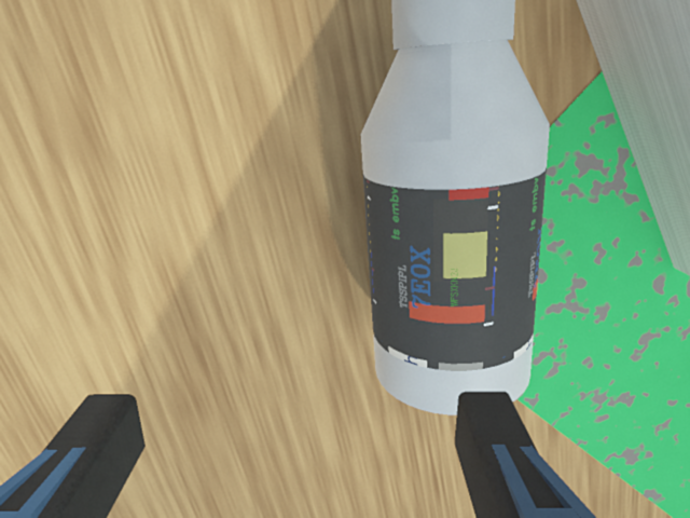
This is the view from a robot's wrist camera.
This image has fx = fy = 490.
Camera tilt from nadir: 22°
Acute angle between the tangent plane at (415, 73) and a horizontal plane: 53°
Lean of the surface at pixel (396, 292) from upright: 38°
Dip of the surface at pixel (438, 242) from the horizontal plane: 22°
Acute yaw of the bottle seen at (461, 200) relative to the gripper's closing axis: 86°
